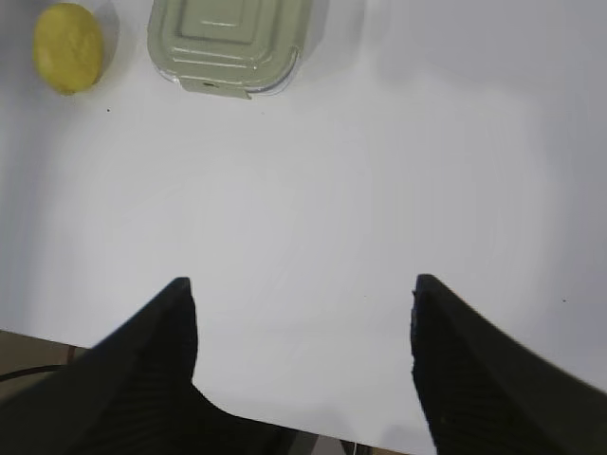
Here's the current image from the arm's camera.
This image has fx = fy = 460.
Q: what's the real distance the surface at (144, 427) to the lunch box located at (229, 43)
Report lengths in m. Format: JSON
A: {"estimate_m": 0.257}
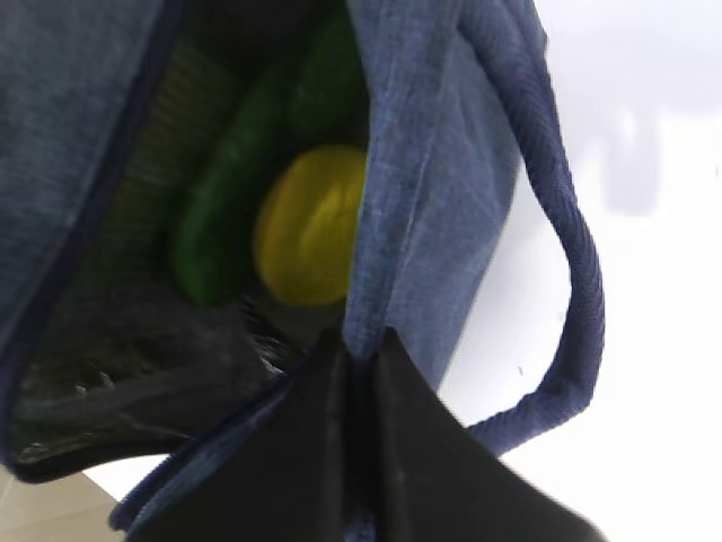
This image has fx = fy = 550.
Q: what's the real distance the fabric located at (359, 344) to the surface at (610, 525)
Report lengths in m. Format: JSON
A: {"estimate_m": 0.224}
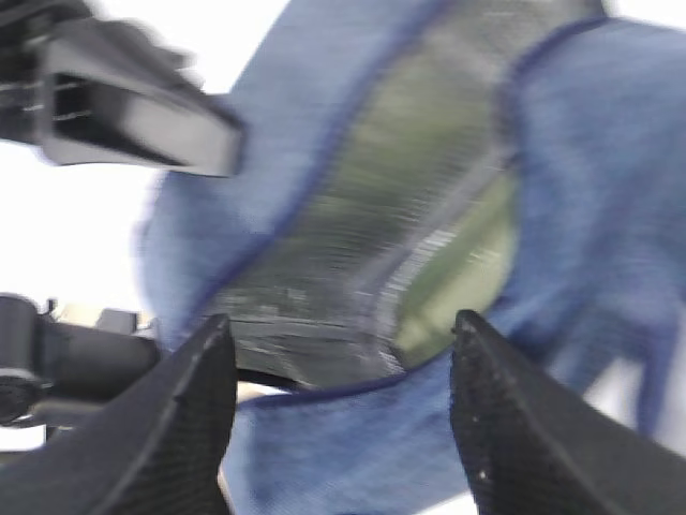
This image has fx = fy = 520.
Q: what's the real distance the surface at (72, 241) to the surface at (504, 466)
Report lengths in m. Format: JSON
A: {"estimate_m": 0.847}
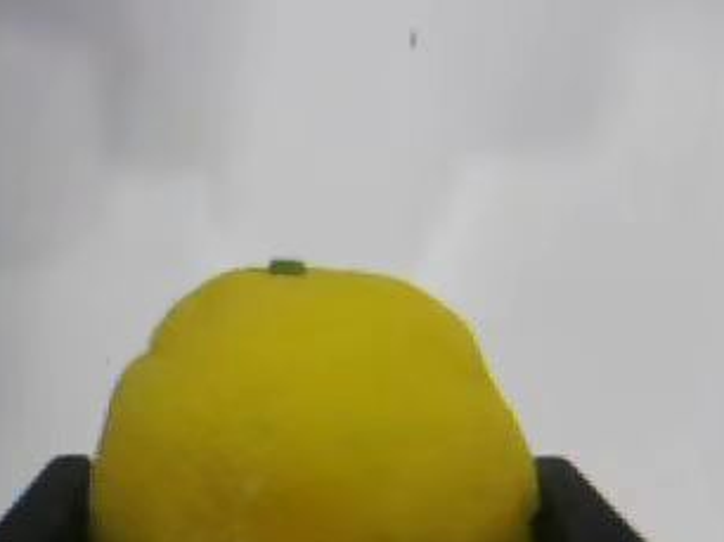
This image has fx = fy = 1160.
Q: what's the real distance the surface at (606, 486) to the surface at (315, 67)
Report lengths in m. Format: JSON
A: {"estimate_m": 0.089}
